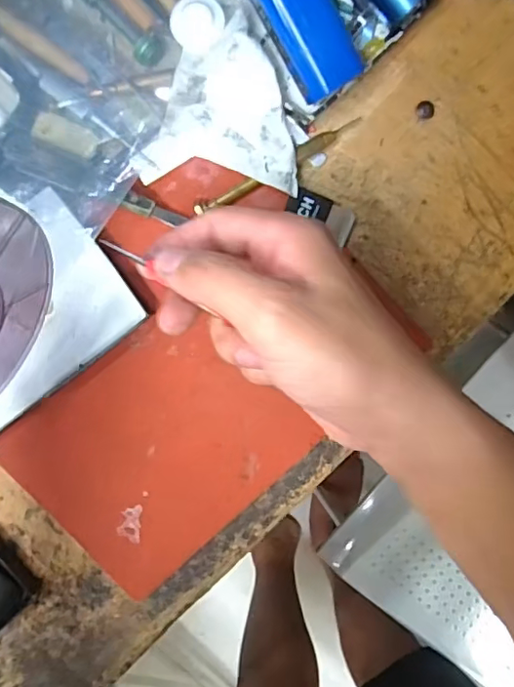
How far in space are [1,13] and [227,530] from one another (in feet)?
1.099

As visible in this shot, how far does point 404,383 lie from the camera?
206mm

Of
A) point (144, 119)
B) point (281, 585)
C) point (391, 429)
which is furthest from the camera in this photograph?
point (281, 585)

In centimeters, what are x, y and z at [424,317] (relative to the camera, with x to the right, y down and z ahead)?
(10.5, -1.6, 34.1)

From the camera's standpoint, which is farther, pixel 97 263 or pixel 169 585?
pixel 169 585

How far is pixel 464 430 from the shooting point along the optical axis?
21.0cm

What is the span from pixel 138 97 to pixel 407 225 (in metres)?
0.175

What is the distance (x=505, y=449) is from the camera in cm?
21.5

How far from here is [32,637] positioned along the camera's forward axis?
1.244 ft

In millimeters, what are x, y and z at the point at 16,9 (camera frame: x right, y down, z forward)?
(-135, -188, 309)

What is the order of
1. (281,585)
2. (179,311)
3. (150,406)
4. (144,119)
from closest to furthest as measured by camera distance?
1. (179,311)
2. (144,119)
3. (150,406)
4. (281,585)

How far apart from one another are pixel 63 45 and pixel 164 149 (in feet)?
0.261

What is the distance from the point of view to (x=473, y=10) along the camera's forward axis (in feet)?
1.023

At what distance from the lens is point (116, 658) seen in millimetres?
375

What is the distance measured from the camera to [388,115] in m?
0.325

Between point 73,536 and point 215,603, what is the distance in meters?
0.907

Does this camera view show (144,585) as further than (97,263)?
Yes

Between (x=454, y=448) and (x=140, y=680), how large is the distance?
3.976 ft

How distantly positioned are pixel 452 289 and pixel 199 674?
44.78 inches

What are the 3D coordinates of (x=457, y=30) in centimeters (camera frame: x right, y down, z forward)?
(11.7, -18.1, 31.4)

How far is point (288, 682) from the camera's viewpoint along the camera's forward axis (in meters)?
0.762

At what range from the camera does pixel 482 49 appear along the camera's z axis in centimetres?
31.5
